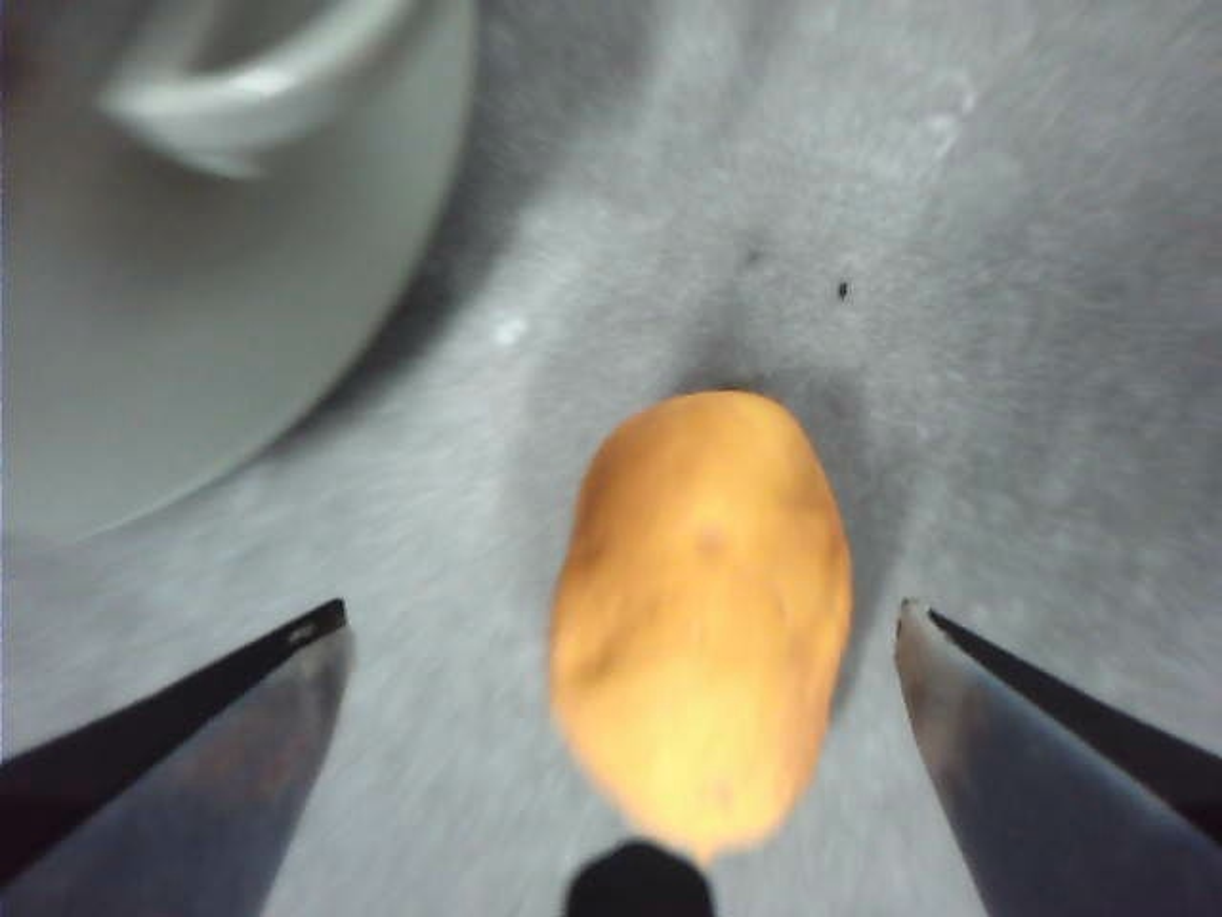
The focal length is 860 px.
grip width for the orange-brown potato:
2 in.
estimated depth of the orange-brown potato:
6 in.
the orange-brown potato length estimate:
3 in.
